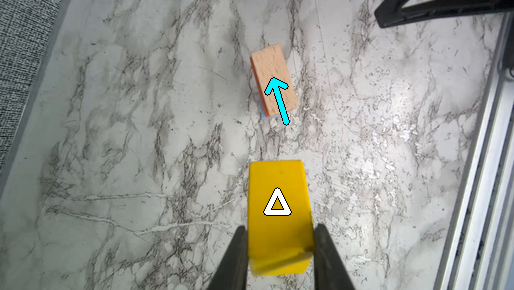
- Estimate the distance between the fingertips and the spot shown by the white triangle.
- approx 1.6 cm
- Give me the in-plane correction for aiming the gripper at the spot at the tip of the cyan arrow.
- Move 0.1 cm right and 2.3 cm up to align with the spot at the tip of the cyan arrow.
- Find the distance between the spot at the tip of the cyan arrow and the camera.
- I'd say 20.5 cm.
